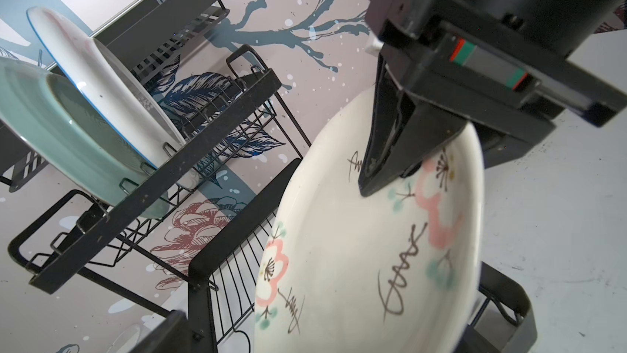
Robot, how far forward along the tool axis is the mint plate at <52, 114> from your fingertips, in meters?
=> ~0.14 m.
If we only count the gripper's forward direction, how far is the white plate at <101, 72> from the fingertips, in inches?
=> ~6 in.
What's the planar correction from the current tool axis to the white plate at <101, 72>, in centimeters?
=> Left: 17 cm, up: 7 cm.
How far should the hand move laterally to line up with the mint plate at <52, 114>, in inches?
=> Left: 8 in.
